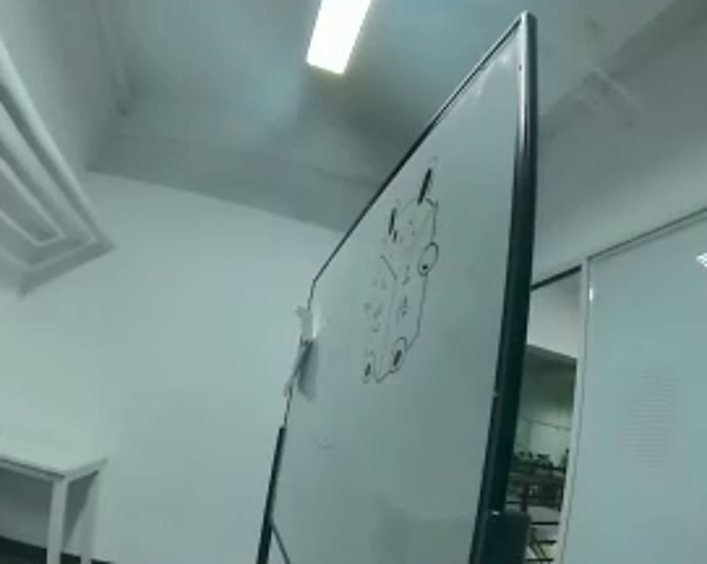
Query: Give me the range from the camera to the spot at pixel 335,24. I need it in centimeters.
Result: 175.9cm
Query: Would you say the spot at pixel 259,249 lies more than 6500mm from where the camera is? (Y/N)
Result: N
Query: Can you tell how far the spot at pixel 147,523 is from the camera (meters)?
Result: 1.992m
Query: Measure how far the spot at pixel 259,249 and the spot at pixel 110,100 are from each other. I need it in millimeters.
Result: 1605mm
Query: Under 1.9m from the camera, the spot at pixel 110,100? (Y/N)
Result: N
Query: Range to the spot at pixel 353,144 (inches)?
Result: 128.8in
